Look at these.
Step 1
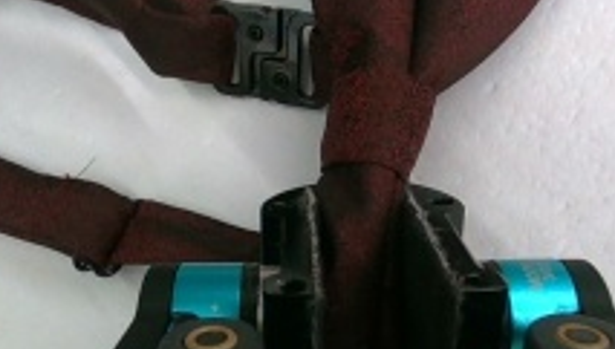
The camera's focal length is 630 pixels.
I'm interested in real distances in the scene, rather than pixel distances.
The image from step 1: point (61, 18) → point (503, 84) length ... 101 mm.
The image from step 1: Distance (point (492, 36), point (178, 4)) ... 68 mm.
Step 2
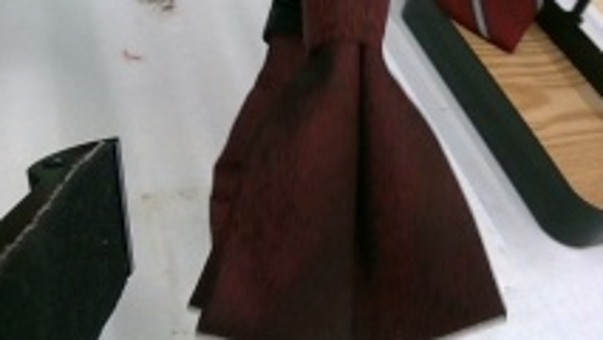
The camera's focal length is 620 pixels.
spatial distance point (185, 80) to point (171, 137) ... 40 mm.
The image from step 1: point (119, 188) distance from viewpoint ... 135 mm.
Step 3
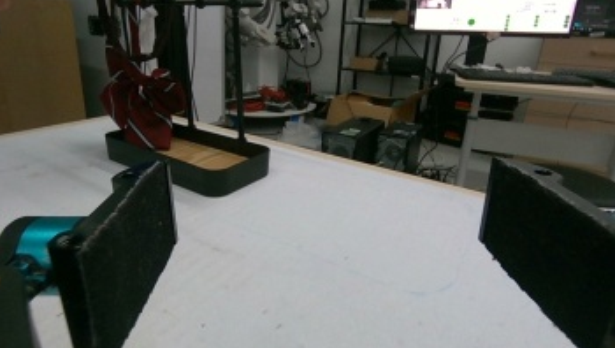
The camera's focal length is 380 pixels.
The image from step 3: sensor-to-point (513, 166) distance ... 93 mm.
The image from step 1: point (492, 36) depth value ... 101 mm.
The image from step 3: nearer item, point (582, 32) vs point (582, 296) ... Point (582, 296).
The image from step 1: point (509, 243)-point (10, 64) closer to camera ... Point (509, 243).
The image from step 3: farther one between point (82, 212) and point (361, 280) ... Point (82, 212).
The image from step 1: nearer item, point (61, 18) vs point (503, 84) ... Point (503, 84).
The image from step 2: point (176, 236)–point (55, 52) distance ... 123 mm.
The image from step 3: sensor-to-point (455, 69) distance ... 1472 mm.
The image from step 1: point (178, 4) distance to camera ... 136 mm.
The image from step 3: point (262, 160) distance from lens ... 423 mm.
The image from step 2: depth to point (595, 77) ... 374 mm.
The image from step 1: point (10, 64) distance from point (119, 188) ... 44 mm.
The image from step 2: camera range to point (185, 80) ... 312 mm.
